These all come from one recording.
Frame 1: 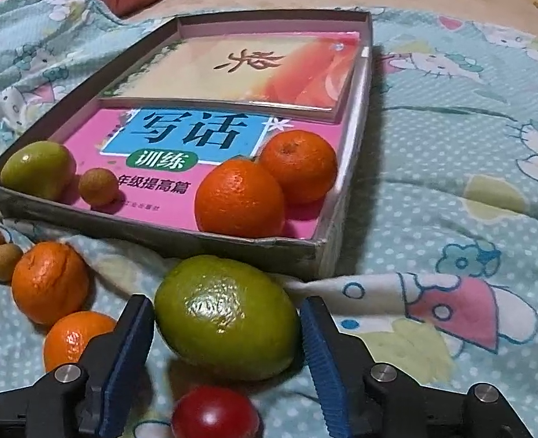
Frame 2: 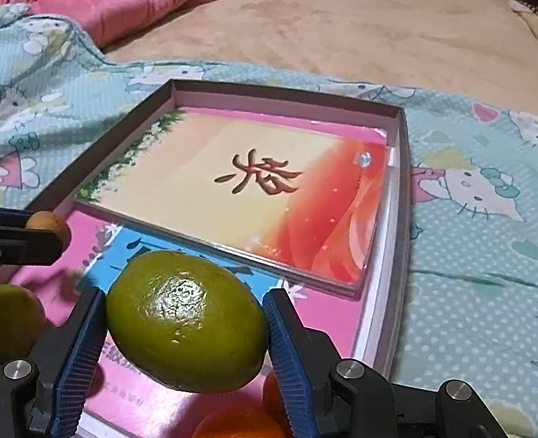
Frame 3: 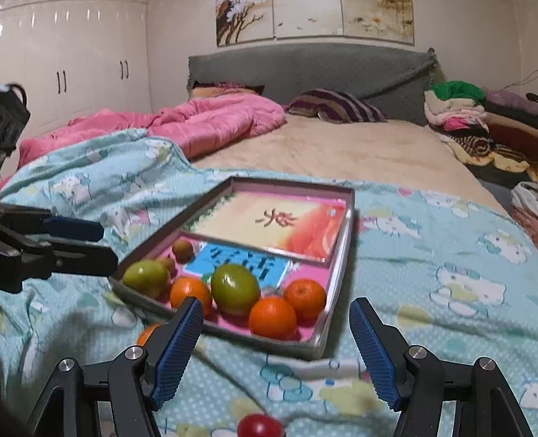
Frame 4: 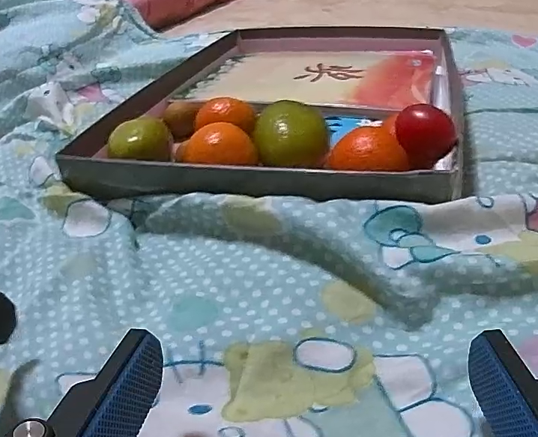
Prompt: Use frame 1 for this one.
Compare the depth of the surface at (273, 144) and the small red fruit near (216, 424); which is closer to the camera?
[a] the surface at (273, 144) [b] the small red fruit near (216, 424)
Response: [b]

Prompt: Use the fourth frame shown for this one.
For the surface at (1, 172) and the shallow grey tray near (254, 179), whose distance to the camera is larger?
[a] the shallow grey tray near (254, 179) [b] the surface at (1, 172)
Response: [b]

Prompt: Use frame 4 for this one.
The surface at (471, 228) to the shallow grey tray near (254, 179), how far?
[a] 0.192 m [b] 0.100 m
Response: [b]

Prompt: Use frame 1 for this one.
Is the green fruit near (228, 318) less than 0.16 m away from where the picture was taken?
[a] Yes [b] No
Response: [a]

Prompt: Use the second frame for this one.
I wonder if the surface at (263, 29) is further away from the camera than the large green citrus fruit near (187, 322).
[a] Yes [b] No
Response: [a]

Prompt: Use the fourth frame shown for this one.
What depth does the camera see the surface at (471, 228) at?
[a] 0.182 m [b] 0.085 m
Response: [a]

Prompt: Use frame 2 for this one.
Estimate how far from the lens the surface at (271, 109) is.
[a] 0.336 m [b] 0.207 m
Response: [a]

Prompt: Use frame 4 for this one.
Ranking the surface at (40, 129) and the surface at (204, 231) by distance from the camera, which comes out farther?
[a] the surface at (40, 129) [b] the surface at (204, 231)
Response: [a]

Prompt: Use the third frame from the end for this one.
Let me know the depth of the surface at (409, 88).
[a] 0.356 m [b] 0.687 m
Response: [a]

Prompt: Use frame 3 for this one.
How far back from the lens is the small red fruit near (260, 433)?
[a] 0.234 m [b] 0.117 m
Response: [b]

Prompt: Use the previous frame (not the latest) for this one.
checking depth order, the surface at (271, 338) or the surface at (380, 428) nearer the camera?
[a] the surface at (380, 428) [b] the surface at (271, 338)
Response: [a]

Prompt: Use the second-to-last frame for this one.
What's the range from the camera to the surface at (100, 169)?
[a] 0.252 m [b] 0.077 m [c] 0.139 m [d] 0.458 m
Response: [d]

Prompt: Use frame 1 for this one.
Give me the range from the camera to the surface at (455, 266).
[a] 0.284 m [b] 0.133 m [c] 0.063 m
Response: [b]

